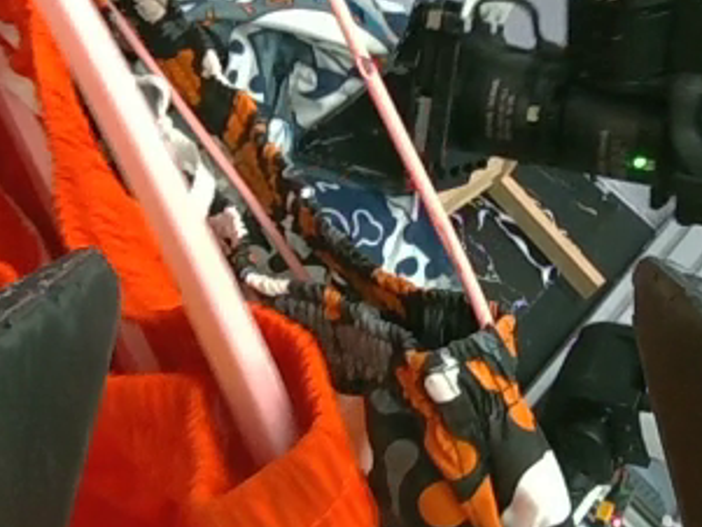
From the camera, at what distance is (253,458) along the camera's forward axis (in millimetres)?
193

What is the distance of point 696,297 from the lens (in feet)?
0.41

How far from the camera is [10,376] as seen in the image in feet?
0.35

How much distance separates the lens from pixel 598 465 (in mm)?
600

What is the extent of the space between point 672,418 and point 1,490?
0.09 metres

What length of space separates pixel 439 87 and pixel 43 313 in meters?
0.36

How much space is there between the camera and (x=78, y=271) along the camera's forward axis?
0.13 metres

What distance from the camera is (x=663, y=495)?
712 mm

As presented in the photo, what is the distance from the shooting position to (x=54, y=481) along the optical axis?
0.412 feet

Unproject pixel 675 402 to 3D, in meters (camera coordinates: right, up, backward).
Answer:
(0.047, -0.020, -0.133)

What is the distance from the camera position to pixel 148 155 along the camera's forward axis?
0.20 meters

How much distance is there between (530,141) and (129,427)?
0.29 metres

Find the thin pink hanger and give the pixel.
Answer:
(399,136)

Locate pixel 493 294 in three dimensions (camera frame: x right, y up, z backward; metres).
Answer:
(0.119, -0.025, -0.763)

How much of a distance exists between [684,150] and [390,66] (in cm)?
16.0
